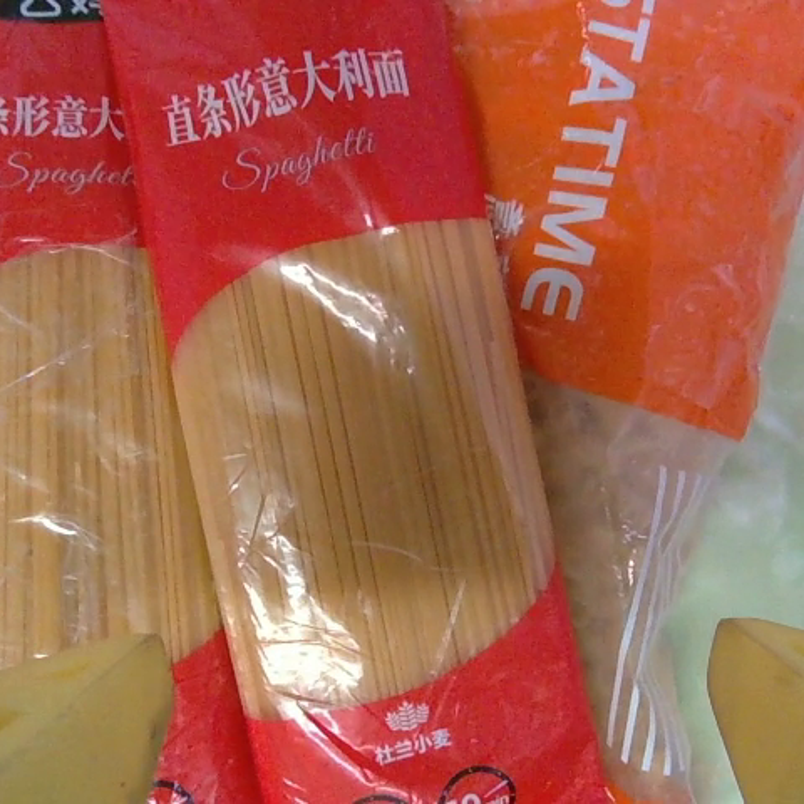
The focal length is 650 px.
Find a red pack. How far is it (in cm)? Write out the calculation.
Pixel: (345, 372)
Endpoints: (186, 436), (516, 368)
Apparent span = √((516 - 186)² + (436 - 368)²) = 337 px
True span ≈ 8.4 cm
Depth = focal length · true span / apparent span = 650 · 8.4 / 337 = 16.2 cm
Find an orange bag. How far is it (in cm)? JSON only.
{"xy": [650, 126], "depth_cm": 16.5}
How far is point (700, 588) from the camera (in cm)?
21.0
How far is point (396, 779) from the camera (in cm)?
15.7
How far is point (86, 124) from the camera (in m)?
0.170
